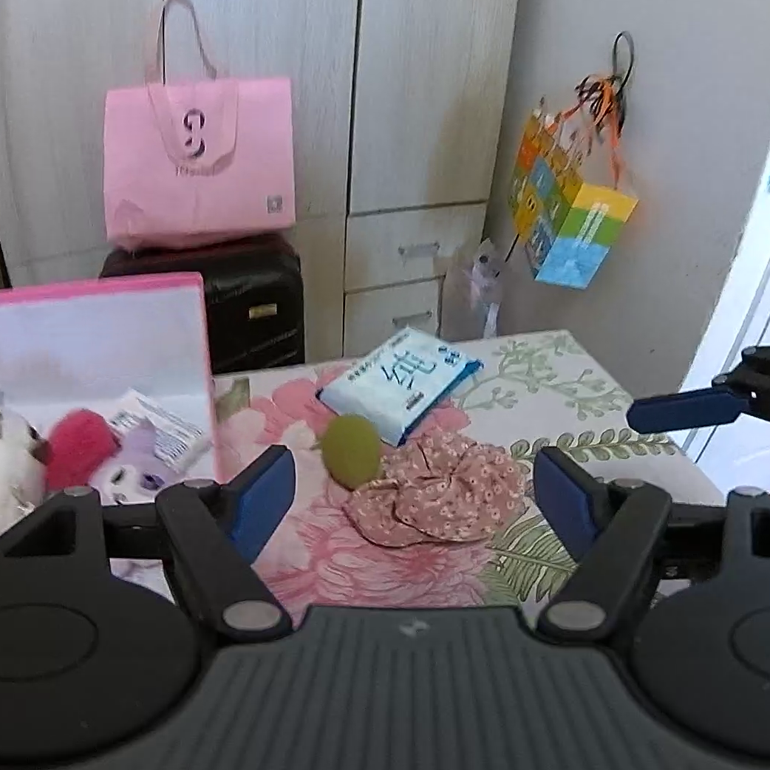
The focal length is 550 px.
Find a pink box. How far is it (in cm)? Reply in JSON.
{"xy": [57, 349], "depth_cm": 35.1}
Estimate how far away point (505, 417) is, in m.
0.44
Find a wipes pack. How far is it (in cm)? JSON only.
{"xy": [406, 376], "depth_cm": 44.3}
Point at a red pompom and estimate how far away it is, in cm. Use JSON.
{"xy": [81, 440], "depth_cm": 31.2}
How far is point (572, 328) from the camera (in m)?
1.03
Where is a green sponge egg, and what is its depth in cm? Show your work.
Position in the image: (349, 440)
Edge pixels: (336, 418), (367, 482)
Size in the image = sqrt((367 - 336)**2 + (482 - 418)**2) = 71 px
Physical size ~ 4.9 cm
Depth = focal length * physical size / size in the image = 550 * 4.9 / 71 = 38.0 cm
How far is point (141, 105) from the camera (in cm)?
75.6
